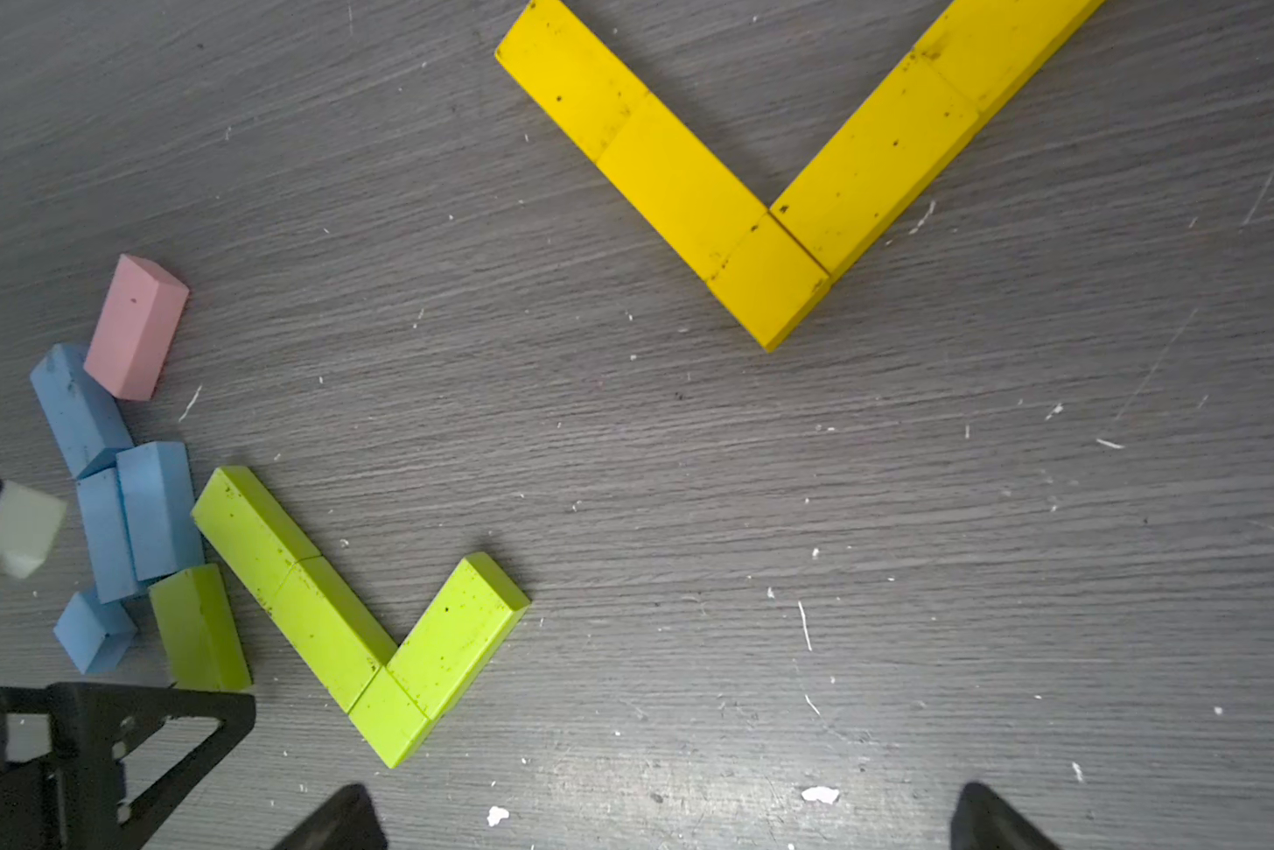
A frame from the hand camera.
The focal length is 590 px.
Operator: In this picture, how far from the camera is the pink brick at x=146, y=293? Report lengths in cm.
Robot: Maybe 28.6 centimeters.
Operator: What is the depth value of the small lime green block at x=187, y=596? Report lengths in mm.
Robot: About 282 millimeters.
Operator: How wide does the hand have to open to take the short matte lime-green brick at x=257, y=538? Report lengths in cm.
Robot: About 3.5 centimeters.
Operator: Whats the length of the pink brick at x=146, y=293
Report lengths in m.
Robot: close to 0.066 meters
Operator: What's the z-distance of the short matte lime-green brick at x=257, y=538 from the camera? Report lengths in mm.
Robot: It's roughly 269 millimeters from the lens.
